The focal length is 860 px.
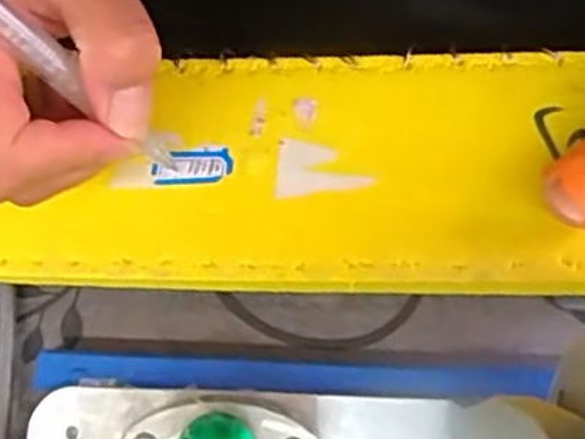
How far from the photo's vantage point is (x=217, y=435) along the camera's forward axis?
0.265 meters

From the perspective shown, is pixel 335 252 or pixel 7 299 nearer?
pixel 335 252

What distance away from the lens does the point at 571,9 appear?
32.1 cm

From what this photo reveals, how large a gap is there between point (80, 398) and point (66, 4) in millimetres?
131

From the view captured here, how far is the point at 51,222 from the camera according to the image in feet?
0.968

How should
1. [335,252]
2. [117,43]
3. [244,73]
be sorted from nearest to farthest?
1. [117,43]
2. [335,252]
3. [244,73]

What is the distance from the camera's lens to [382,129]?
28.5 cm

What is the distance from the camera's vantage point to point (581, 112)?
27.2cm

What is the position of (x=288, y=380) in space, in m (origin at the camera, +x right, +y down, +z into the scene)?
(-0.001, 0.054, 0.301)

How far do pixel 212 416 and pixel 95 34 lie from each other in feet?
0.391

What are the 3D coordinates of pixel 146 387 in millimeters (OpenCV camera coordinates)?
(-49, 55, 297)

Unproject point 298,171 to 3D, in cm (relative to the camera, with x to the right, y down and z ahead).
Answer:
(0.2, -1.6, 28.4)

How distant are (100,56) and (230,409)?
0.373 ft

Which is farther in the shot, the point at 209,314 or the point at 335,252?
the point at 209,314

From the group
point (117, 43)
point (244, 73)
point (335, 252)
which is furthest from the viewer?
point (244, 73)

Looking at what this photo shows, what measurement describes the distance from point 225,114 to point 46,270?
80 mm

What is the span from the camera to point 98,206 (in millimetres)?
295

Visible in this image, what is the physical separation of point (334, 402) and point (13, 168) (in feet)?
0.430

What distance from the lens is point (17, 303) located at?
324mm

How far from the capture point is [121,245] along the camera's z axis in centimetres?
28.8

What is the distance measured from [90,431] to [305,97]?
133mm

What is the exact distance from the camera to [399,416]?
0.292 m

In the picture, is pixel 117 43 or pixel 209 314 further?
pixel 209 314
